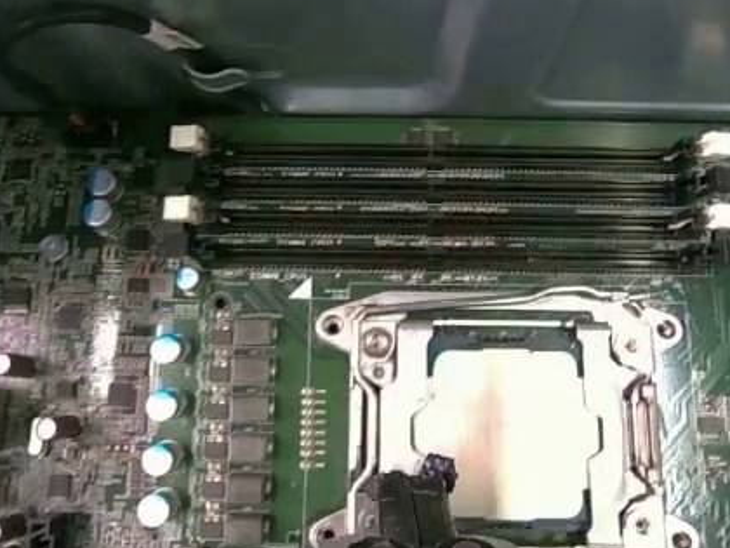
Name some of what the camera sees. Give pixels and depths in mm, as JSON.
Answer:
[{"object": "cpu", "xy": [503, 421], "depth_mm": 186}]

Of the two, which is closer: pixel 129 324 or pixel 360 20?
pixel 360 20

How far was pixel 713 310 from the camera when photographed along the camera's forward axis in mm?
198

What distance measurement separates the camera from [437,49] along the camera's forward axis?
0.569ft

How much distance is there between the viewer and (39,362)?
0.197 metres

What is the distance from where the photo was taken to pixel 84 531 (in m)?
0.190

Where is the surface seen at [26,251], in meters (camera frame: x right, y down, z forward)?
(-0.099, -0.007, 0.202)

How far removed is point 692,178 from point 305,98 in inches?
4.47

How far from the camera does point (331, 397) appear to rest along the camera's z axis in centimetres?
19.5

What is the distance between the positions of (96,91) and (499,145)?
0.118 meters

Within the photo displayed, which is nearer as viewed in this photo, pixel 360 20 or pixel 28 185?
pixel 360 20

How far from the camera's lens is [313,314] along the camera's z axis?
0.199m

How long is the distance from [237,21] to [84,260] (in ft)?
0.281

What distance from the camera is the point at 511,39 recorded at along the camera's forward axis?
166mm

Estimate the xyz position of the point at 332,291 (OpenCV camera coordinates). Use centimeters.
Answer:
(-0.9, 0.5, 20.0)

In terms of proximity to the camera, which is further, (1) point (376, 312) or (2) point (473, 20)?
(1) point (376, 312)

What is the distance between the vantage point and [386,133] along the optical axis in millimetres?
206

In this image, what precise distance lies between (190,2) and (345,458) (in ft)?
0.406
